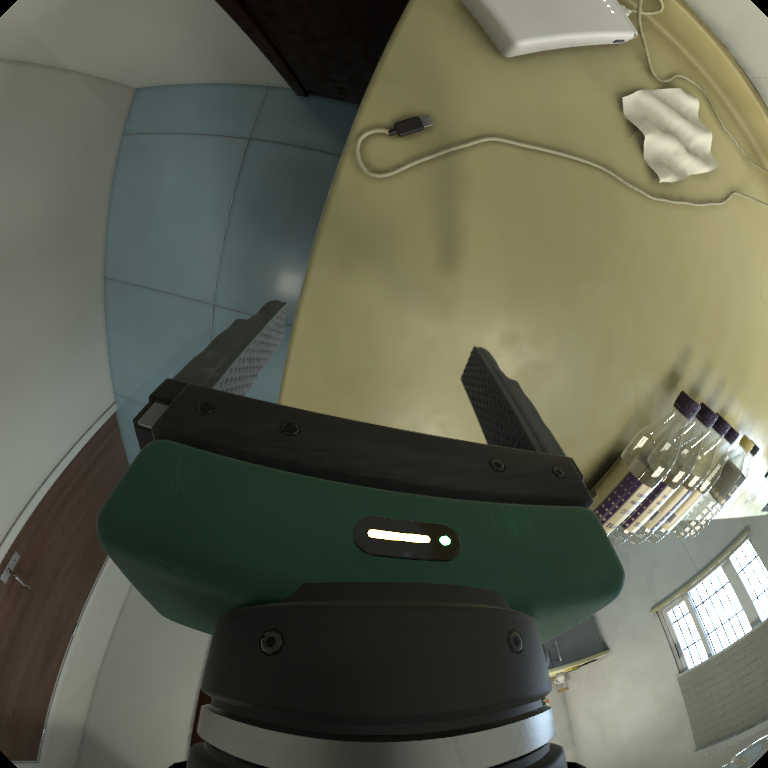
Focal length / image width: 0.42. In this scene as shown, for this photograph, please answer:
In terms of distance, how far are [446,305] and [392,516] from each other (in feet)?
0.645

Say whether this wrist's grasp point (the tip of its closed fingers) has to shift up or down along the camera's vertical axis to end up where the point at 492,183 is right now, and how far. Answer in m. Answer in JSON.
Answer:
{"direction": "up", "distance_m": 0.113}

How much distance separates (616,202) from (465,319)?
0.543 ft

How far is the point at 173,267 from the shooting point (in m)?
0.950

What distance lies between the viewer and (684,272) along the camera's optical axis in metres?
0.200

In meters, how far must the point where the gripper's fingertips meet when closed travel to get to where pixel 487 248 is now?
0.107

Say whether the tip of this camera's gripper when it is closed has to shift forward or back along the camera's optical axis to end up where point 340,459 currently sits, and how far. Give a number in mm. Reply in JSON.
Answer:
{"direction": "back", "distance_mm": 120}

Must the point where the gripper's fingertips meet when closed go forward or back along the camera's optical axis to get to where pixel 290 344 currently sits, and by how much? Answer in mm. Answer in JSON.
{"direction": "forward", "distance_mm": 59}

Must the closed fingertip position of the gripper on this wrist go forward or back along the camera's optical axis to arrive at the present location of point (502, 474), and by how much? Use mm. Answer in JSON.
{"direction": "back", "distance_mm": 112}

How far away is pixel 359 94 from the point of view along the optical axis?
621 mm

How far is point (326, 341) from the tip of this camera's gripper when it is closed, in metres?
0.070

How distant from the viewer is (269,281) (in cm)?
100.2

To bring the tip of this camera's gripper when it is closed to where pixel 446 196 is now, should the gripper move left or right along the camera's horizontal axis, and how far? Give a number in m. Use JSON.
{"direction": "right", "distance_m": 0.045}

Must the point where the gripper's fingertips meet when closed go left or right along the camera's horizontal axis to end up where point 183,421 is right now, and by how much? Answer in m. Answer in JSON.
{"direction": "left", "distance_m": 0.040}

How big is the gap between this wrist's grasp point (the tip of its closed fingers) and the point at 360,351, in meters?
0.063

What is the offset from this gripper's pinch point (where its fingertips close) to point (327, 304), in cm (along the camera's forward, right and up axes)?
(4.2, -3.8, 3.3)

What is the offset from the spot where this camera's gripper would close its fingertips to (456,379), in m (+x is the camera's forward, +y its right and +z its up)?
(0.075, 0.063, -0.021)

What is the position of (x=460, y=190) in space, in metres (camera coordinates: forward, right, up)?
(0.185, 0.052, 0.131)

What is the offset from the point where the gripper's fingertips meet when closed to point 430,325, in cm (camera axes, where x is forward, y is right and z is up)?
(5.1, 3.8, 1.9)

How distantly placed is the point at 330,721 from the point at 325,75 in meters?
0.954
